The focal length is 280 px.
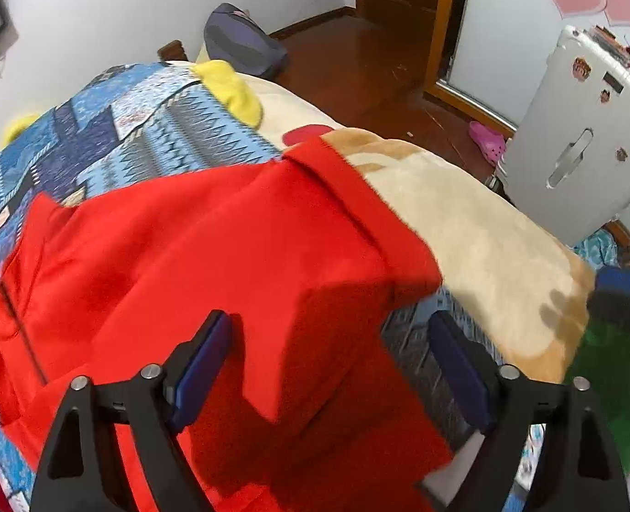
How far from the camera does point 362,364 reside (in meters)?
0.111

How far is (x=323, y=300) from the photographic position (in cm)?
11.5

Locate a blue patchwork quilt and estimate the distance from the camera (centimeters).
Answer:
(136, 136), 25.9 centimeters

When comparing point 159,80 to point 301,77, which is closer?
point 159,80

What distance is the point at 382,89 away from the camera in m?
1.075

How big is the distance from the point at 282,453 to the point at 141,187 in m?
0.192

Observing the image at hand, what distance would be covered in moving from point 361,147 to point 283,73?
126.0cm

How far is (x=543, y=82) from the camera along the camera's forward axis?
409 millimetres

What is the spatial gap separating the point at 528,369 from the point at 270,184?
189mm

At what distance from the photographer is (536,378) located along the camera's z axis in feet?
0.406

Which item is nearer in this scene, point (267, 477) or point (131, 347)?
point (267, 477)

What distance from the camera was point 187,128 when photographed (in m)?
0.248

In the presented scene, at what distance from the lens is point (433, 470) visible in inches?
3.54

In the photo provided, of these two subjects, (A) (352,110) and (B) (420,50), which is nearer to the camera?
(A) (352,110)

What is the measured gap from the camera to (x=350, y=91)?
1.084 meters

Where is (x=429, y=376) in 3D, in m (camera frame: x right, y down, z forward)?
(0.060, 0.065, 0.133)

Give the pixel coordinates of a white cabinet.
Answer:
[589,136]

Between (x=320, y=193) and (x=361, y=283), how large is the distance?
5.0 cm

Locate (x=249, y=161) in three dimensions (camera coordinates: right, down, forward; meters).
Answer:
(-0.054, -0.076, 0.215)
